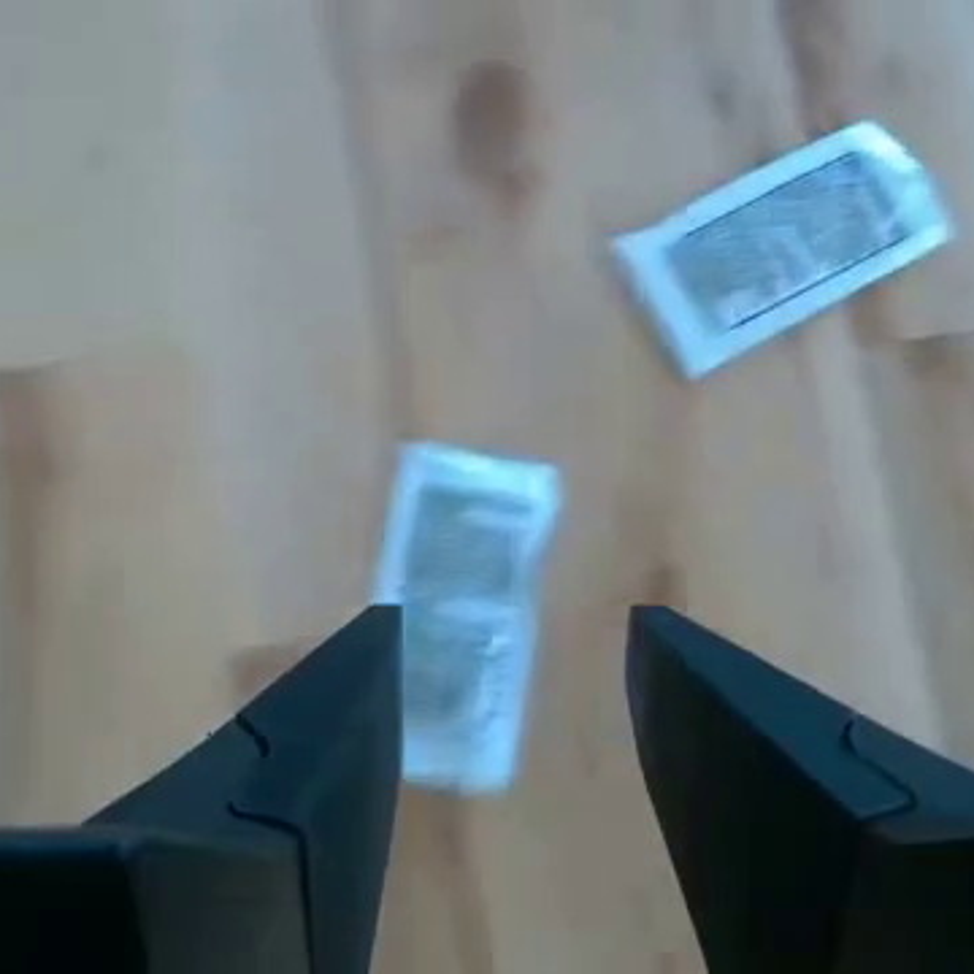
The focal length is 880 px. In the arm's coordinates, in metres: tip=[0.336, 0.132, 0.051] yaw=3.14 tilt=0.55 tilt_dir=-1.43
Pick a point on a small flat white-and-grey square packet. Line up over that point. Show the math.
Small flat white-and-grey square packet: pixel (464, 610)
Spot straight below the gripper: (528, 644)
Gap right in the picture: about -0.013 m
Gap up in the picture: about 0.006 m
Picture right, in the arm's axes = (cos(yaw), sin(yaw)) = (cos(3.14), sin(3.14)) = (-1.000, 0.002)
Picture up, in the arm's axes = (-sin(yaw), cos(yaw)) = (-0.002, -1.000)
Move = gap right * picture right + gap up * picture up = -0.013 * (-1.000, 0.002) + 0.006 * (-0.002, -1.000) = (0.013, -0.006) m
Goal = tip + move = (0.336, 0.132) + (0.013, -0.006) = (0.349, 0.126) m
Length of the move = sqrt(0.013^2 + (-0.006)^2) = 0.014 m
Lined up already (within 0.02 m)? 0.014 < 0.02, so yes
